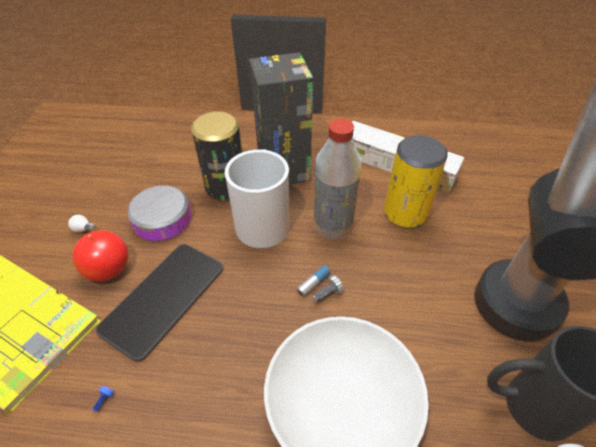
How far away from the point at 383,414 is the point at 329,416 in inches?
2.23

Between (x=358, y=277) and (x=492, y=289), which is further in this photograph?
(x=358, y=277)

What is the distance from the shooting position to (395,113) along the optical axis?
2.111 metres

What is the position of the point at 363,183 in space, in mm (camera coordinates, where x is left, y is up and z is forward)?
(-106, 64, 687)

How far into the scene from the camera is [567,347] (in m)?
0.421

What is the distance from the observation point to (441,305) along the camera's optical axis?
1.765 feet

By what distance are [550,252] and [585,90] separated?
7.689ft

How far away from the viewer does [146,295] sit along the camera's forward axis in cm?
54.1

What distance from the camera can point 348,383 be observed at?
0.470m

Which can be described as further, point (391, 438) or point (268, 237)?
point (268, 237)

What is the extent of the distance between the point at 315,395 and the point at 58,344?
0.300m

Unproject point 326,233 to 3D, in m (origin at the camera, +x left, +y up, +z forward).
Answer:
(-0.040, -0.014, 0.604)

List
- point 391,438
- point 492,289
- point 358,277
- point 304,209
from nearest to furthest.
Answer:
point 391,438
point 492,289
point 358,277
point 304,209

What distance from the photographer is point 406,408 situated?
17.07 inches

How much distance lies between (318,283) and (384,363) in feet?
0.435

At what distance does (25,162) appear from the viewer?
0.726 metres

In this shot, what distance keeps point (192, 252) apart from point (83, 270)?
0.135 metres

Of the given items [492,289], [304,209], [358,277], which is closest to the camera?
[492,289]

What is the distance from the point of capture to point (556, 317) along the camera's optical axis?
488mm

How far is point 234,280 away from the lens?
56.5 cm

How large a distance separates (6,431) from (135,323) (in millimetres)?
160

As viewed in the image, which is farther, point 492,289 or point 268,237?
point 268,237

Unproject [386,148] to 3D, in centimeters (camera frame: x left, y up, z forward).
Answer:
(-14.0, 11.9, 68.0)
